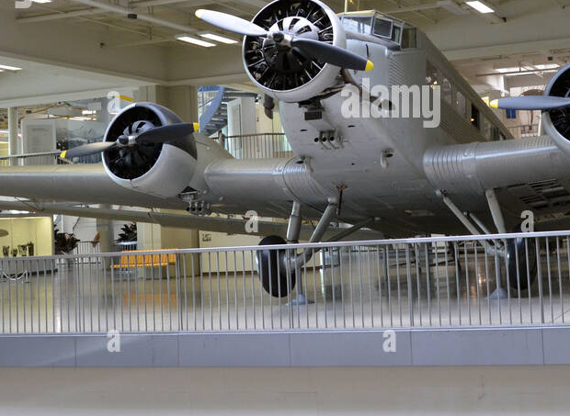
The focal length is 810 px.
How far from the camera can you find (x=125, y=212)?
1867 cm

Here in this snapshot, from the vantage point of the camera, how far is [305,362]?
10.3 metres

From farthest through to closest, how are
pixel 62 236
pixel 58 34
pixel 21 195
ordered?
pixel 62 236 → pixel 58 34 → pixel 21 195

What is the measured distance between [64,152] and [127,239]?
1680cm

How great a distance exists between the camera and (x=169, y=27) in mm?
21775

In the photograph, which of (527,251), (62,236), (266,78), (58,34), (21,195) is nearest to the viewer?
(527,251)

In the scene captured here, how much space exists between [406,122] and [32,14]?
11.7 m

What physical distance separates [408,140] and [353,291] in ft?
13.1

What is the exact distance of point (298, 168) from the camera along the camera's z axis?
1388 centimetres

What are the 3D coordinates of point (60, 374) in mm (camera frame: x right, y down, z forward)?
(-3056, 2271, 11952)

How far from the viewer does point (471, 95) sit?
15266 mm

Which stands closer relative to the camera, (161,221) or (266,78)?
(266,78)

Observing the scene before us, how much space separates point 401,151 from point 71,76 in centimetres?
1449

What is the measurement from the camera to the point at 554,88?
11.5 meters

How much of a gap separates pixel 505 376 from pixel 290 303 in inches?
116

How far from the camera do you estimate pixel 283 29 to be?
11675 mm

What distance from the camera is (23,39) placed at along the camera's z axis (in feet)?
68.6

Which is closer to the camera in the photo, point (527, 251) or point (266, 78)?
point (527, 251)

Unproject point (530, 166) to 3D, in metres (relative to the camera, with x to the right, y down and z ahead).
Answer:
(3.81, -0.63, 12.27)

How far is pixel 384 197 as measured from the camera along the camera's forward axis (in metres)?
13.9

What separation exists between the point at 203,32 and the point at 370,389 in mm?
13814

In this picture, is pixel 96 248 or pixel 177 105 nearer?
pixel 177 105

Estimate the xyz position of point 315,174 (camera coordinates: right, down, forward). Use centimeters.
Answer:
(51, -56, 1328)
